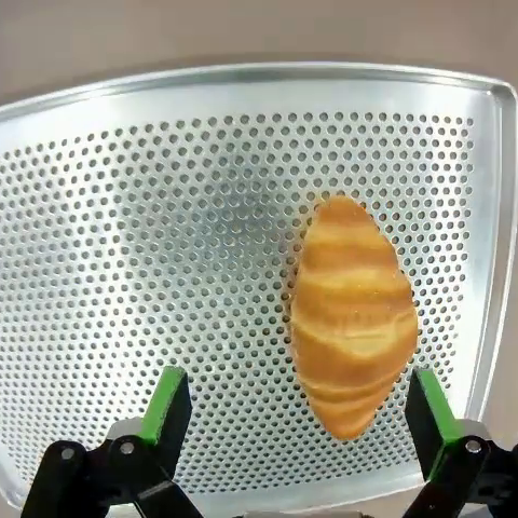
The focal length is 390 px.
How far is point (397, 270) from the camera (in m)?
0.190
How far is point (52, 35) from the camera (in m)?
0.154
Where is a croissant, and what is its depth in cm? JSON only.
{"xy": [353, 313], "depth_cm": 17.7}
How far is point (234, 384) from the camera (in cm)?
23.1
